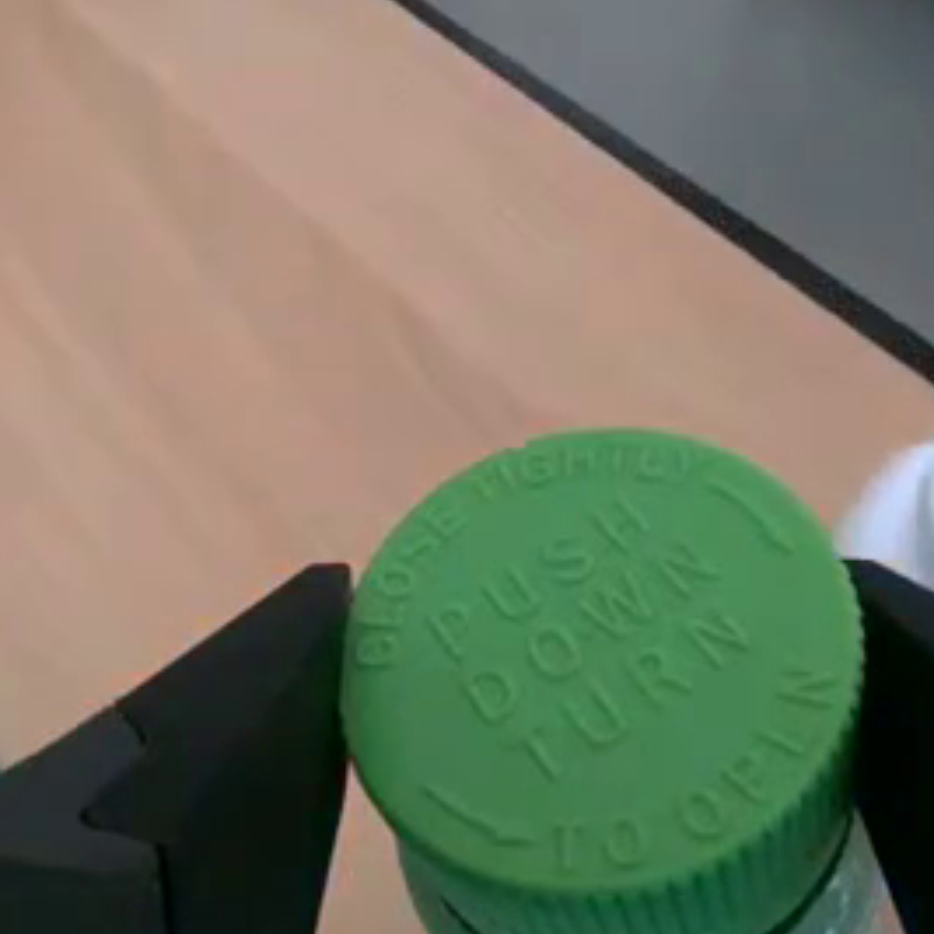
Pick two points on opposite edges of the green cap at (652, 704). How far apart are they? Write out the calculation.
Actual size ≈ 3.8 cm
Endpoints: (344, 704), (855, 704)
Size in the image = 855 - 344 = 511 px
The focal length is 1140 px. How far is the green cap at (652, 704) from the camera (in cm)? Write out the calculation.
Distance from the camera = focal length · actual size / size in the image = 1140 · 3.8 / 511 = 8.5 cm
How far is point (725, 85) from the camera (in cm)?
205.9
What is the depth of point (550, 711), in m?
0.083
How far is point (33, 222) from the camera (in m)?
0.246
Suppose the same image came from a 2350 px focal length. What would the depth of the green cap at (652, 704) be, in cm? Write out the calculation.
Distance from the camera = focal length · actual size / size in the image = 2350 · 3.8 / 511 = 17.5 cm
